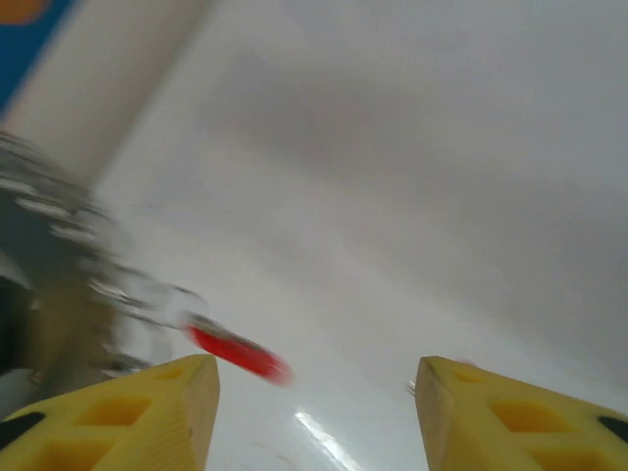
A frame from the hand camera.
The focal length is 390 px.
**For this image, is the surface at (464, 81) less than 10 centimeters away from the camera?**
no

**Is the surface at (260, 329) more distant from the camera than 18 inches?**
no

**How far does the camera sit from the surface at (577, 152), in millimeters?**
239 millimeters

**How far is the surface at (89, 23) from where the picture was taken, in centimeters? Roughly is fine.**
60 centimeters

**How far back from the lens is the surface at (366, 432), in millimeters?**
245 millimeters

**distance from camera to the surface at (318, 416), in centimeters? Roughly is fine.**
27 centimeters

